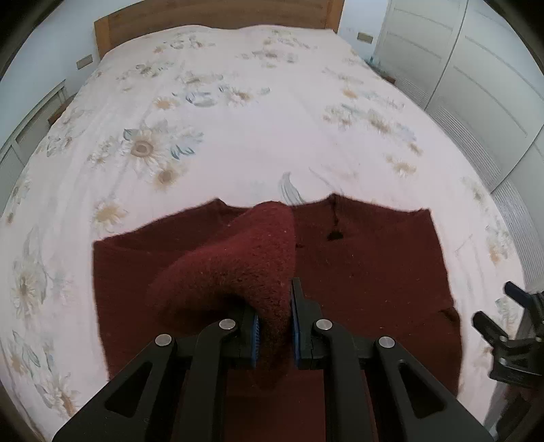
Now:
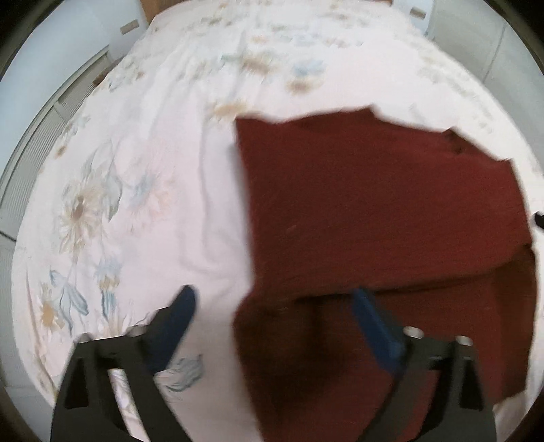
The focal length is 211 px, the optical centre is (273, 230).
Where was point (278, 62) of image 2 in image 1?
[164, 140]
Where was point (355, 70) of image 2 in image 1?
[231, 141]
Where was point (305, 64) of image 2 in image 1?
[184, 141]
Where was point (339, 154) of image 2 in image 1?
[168, 266]
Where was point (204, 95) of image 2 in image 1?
[96, 190]
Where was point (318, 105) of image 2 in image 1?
[171, 203]
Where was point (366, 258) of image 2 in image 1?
hidden
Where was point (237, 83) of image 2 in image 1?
[120, 176]
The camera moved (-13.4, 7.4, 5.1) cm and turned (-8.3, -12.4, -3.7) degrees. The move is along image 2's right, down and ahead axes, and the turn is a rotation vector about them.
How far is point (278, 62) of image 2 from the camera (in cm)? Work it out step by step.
Same point in image 1: (164, 140)
Lens distortion: too large to triangulate
Estimated depth ≈ 28.6 cm
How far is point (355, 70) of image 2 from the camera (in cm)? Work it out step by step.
Same point in image 1: (231, 141)
Lens distortion: too large to triangulate
Estimated depth ≈ 27.1 cm
